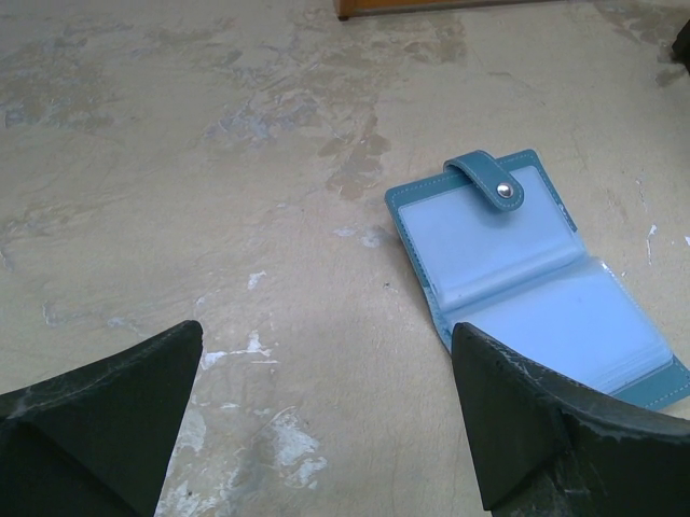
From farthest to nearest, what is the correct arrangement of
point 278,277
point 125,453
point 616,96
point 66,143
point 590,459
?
point 616,96 > point 66,143 > point 278,277 > point 125,453 > point 590,459

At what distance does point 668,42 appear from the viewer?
1.123 ft

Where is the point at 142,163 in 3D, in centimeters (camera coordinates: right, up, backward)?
(-13.6, 6.5, -27.2)

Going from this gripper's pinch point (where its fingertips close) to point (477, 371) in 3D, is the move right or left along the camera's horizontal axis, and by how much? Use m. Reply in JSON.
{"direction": "right", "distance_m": 0.045}

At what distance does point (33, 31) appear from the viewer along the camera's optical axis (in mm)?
329

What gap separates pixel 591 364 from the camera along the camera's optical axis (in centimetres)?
20.2

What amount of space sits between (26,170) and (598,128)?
15.33 inches

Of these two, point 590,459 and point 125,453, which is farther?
point 125,453

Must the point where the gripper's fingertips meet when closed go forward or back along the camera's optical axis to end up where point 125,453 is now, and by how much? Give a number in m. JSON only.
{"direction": "back", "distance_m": 0.051}

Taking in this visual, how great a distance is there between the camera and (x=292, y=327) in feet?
0.734

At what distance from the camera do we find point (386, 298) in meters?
0.233

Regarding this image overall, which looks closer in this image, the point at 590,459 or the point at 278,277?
the point at 590,459

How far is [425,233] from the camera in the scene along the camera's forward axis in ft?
0.755

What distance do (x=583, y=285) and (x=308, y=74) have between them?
0.237m

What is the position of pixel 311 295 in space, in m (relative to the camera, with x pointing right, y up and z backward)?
(-0.022, -0.019, -0.232)

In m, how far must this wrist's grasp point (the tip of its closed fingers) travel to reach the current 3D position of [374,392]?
0.076

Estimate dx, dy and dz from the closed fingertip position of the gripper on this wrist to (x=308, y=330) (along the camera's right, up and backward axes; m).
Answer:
(-0.014, -0.011, -0.075)

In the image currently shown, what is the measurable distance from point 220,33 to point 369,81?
0.130 metres

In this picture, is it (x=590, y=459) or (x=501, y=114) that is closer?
(x=590, y=459)

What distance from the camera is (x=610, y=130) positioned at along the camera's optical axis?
29.5 cm

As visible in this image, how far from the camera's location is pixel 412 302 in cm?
23.2

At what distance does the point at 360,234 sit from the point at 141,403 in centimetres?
16.6

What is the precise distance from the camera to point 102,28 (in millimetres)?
334

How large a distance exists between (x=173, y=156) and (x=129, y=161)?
0.028 m

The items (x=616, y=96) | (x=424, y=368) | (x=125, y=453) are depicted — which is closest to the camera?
(x=125, y=453)

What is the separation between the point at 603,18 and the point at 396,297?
1.055 ft

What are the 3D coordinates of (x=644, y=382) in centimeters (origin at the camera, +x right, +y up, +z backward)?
(14.1, -5.8, -19.9)
